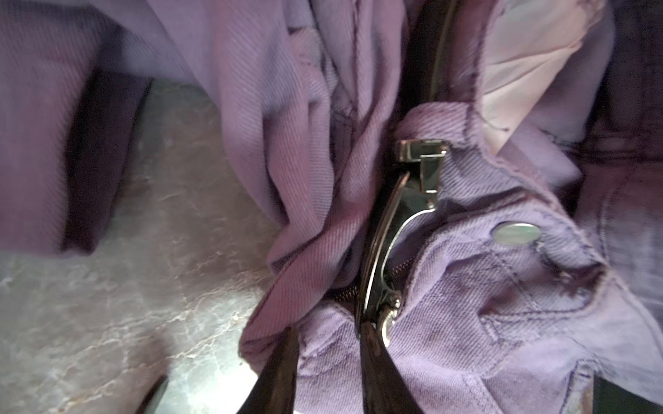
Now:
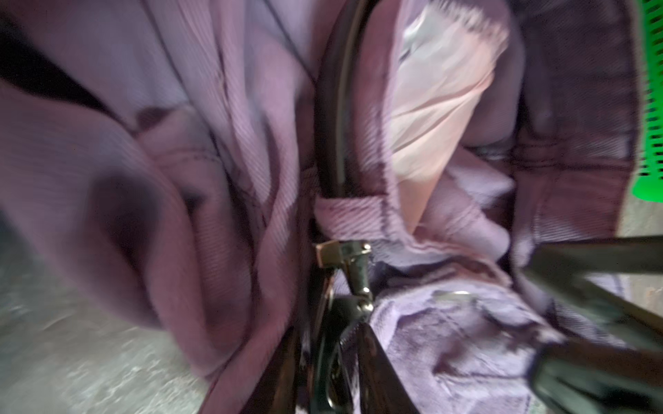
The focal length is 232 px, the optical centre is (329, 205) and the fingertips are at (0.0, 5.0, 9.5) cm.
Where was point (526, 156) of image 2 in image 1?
[599, 148]
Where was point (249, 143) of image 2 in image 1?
[366, 54]
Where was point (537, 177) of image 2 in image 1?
[610, 169]
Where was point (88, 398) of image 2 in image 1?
[181, 265]
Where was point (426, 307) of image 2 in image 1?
[481, 252]
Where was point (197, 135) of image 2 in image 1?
[316, 54]
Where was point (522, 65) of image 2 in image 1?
[610, 50]
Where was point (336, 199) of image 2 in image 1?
[427, 103]
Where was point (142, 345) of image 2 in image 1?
[227, 235]
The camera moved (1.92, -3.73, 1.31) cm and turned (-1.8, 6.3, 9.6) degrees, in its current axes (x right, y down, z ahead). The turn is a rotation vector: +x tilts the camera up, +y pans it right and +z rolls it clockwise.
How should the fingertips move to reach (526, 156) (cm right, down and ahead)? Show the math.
Same point in image 1: (599, 148)
Lens distortion: small
Without the rotation = (599, 148) rotated by (1.8, -6.3, -9.6) degrees = (536, 109)
Parallax in y = 109 - 156 = -47 px
Pixels from centre = 109 - 205 = -96 px
Depth = (focal length × move down - pixels from centre × move ahead) / parallax = (232 × (-3.73) - (-96) × 1.31) / (-47) = (-865.36 - (-125.76)) / (-47) = -739.6 / (-47) = 15.7 cm
Right of the camera ≈ 13.4 cm
Down from the camera ≈ -3.1 cm
Offset = (right, down, depth) - fingertips = (13.4, -3.1, 15.7) - (0.0, 5.0, 9.5) = (13.4, -8.1, 6.2) cm
Would closing now pinch that exact spot? no
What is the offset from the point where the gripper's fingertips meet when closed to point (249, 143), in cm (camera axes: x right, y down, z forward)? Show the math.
Same point in image 1: (366, 54)
Lens distortion: small, but non-square pixels can throw off triangulation
Depth ≈ 7.7 cm
Right of the camera ≈ -2.6 cm
Down from the camera ≈ -1.9 cm
Offset = (right, down, depth) - fingertips = (-2.6, -1.9, 7.7) - (0.0, 5.0, 9.5) = (-2.6, -6.9, -1.8) cm
Would closing now pinch that exact spot? no
